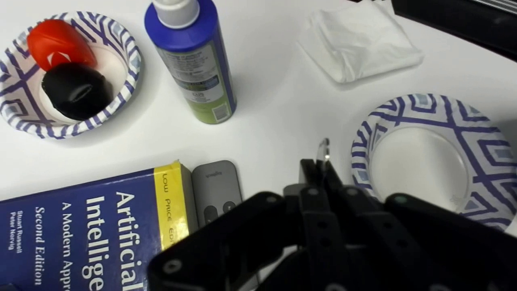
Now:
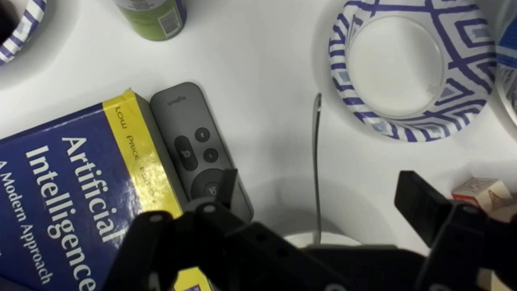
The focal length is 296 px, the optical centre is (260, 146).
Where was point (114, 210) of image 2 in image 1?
[139, 262]
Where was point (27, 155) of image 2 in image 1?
[87, 201]
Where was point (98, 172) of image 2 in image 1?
[136, 226]
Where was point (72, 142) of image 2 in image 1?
[123, 197]
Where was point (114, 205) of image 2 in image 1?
[140, 258]
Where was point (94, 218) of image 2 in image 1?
[121, 267]
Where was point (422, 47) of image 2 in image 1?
[446, 158]
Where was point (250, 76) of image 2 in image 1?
[280, 163]
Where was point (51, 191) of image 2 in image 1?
[95, 235]
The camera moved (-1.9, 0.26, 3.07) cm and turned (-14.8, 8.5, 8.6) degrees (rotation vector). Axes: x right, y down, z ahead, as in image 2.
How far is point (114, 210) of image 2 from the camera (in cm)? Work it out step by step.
In image 1: (139, 262)
Lens distortion: small
Corrected for the turn = (139, 262) rotated by (14.8, -8.5, -8.6) degrees = (109, 205)
Disparity in x = 109 − 114 = -5 px, too small to triangulate
Estimated depth ≈ 21.6 cm
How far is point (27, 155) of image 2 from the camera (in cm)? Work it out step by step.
In image 1: (87, 201)
Lens distortion: small
Corrected for the turn = (87, 201) rotated by (14.8, -8.5, -8.6) degrees = (34, 156)
Disparity in x = 34 − 27 = 7 px, too small to triangulate
Estimated depth ≈ 21.1 cm
